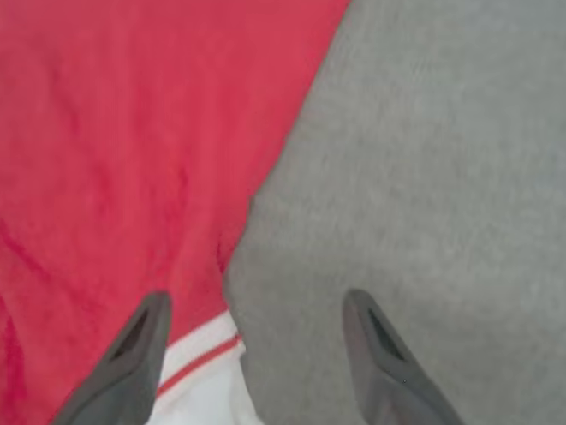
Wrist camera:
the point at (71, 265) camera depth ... 7 in.
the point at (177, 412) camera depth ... 6 in.
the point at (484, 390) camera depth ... 7 in.
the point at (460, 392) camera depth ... 7 in.
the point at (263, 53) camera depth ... 8 in.
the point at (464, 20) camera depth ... 9 in.
